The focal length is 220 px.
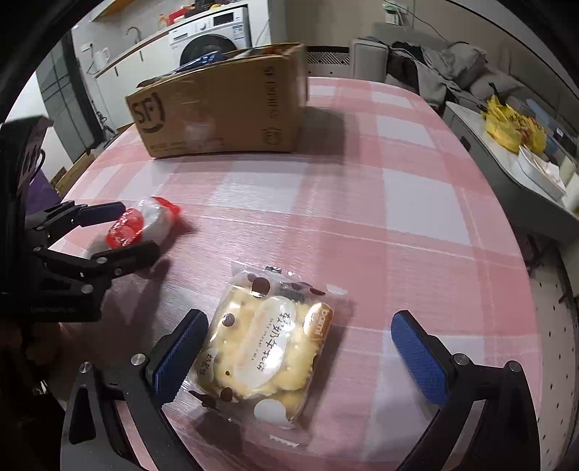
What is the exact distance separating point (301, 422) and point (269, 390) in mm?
42

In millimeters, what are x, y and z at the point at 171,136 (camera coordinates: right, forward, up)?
(-181, 248, 162)

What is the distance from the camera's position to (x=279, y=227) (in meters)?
0.196

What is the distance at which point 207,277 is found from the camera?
0.556ft

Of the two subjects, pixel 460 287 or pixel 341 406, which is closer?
pixel 341 406

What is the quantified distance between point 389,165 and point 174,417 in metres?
0.333

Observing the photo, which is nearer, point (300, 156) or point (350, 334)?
point (350, 334)

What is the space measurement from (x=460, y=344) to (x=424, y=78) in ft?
5.382

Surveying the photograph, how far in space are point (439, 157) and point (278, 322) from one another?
0.319 metres

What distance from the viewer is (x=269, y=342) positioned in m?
0.108

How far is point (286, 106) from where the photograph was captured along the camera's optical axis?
0.206 metres

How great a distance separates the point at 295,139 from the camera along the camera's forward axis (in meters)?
0.251

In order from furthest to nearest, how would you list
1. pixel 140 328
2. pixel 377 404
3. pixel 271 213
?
1. pixel 271 213
2. pixel 140 328
3. pixel 377 404

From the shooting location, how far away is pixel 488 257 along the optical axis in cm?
16.6

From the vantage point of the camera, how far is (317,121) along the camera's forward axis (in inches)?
12.16

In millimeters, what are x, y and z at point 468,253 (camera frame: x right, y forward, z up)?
(165, 171, -3)

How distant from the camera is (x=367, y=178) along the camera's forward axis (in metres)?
0.231
